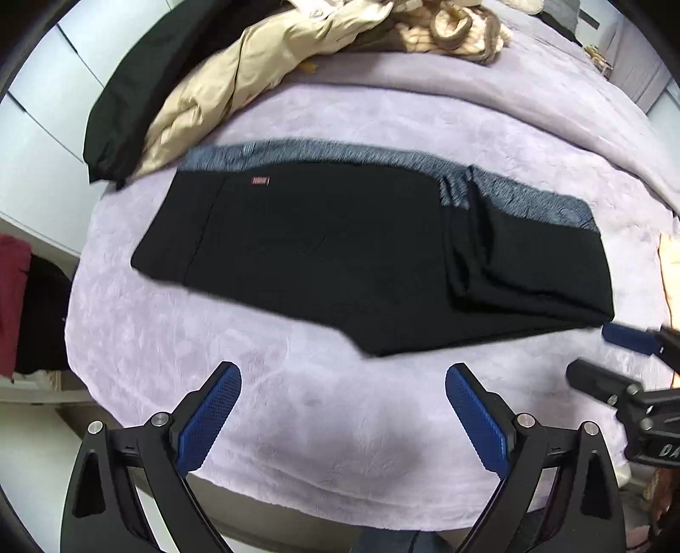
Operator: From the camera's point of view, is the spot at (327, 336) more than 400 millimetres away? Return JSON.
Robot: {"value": false}
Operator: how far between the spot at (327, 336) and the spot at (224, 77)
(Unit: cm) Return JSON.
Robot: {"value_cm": 35.0}
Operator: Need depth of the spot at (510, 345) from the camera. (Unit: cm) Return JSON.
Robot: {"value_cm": 21.2}
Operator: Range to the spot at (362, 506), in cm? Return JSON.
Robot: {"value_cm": 18.3}
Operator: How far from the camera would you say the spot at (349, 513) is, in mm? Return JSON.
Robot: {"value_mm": 182}
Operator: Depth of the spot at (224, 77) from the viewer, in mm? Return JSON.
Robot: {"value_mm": 235}
